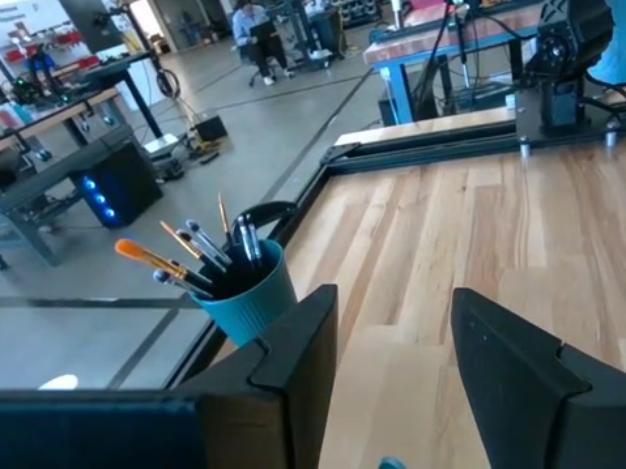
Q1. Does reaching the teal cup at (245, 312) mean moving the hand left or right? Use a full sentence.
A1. With respect to the fingers, the teal cup at (245, 312) is located on the left.

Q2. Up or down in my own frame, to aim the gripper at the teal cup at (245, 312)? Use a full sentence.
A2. In the gripper's own frame, the vertical direction toward the teal cup at (245, 312) is down.

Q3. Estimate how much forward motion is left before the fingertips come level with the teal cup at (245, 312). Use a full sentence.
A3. Ignoring sideways offset, the teal cup at (245, 312) is ahead of the fingertips along the approach axis by 194 millimetres.

